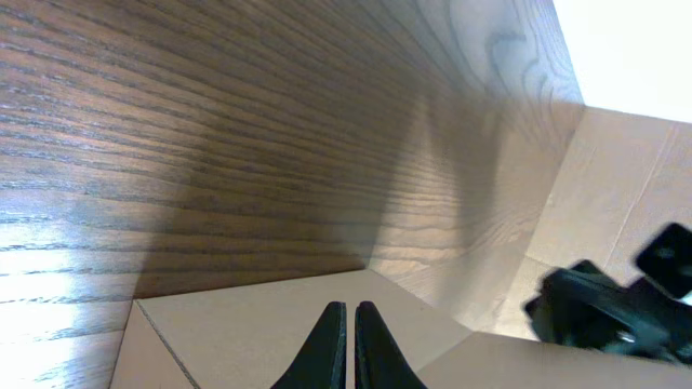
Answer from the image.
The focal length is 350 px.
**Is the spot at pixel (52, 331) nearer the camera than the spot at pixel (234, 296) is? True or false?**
true

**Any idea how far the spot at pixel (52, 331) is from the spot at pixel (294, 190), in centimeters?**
Around 12.3 centimetres, point to point.

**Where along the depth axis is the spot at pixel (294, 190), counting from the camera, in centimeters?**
The depth is 20.7 centimetres.

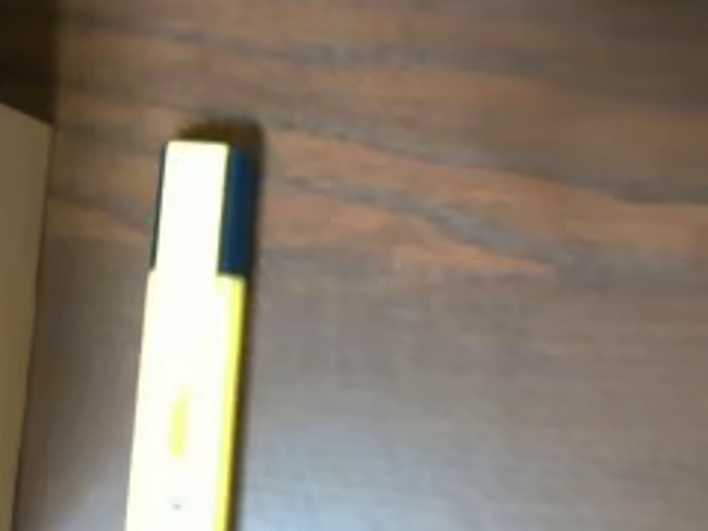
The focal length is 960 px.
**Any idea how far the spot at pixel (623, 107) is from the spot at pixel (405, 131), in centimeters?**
Around 5.6 centimetres, point to point.

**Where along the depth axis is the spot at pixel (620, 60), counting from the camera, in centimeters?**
The depth is 24.0 centimetres.

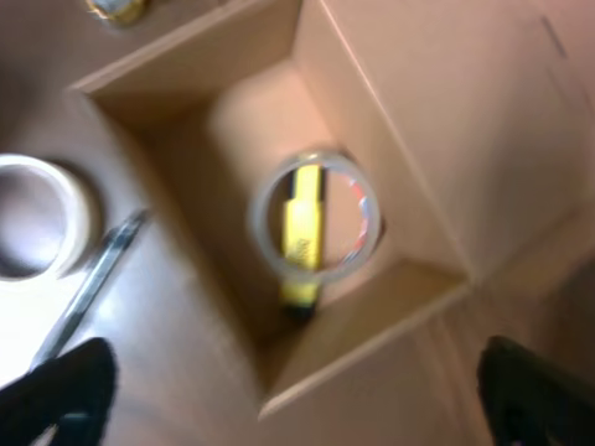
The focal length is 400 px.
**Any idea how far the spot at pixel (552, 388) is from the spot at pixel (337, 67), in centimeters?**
Around 20.0 centimetres, point to point.

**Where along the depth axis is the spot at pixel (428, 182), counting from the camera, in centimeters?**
The depth is 21.6 centimetres.

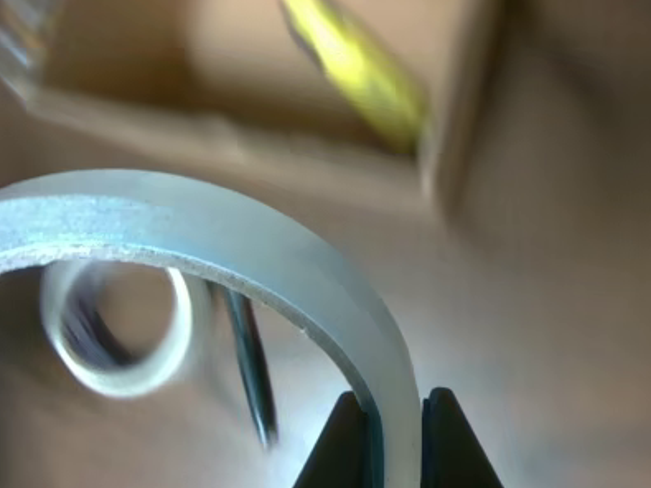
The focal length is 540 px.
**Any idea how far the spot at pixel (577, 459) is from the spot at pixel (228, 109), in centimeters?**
Around 28.8 centimetres, point to point.

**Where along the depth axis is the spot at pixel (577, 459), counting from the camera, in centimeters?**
The depth is 27.0 centimetres.

